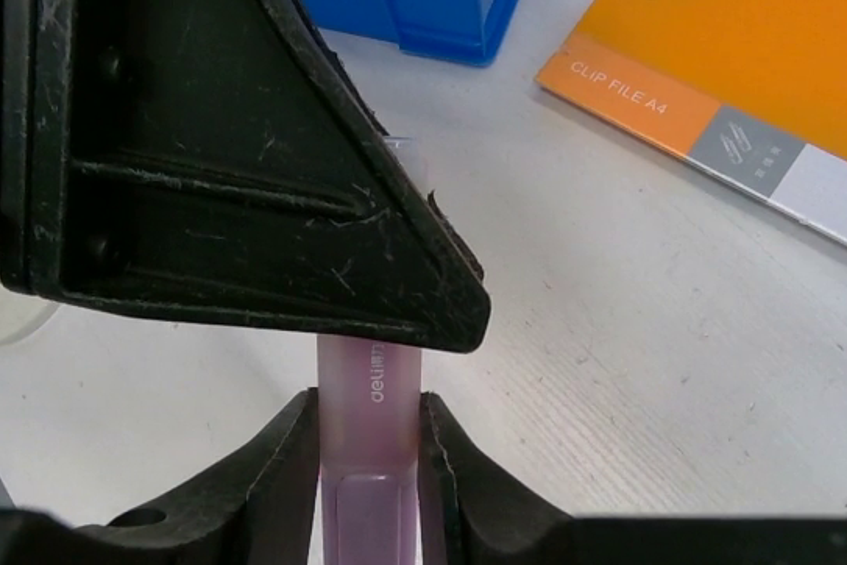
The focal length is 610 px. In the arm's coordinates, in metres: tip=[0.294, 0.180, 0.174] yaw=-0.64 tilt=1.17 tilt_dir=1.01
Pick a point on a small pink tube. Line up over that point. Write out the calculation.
Small pink tube: pixel (370, 378)
Spot straight below the gripper: (370, 408)
Offset right in the picture ≈ 0.003 m
Offset up in the picture ≈ 0.004 m
Picture right, in the arm's axes = (cos(yaw), sin(yaw)) = (cos(-0.64), sin(-0.64)) = (0.802, -0.597)
Picture up, in the arm's axes = (-sin(yaw), cos(yaw)) = (0.597, 0.802)
Move = offset right × picture right + offset up × picture up = 0.003 × (0.802, -0.597) + 0.004 × (0.597, 0.802) = (0.005, 0.001) m
Target = tip + move = (0.294, 0.180) + (0.005, 0.001) = (0.299, 0.181) m
Length of the move = √(0.005² + 0.001²) = 0.005 m
Already lined up (within 0.02 m)? 0.005 < 0.02, so yes
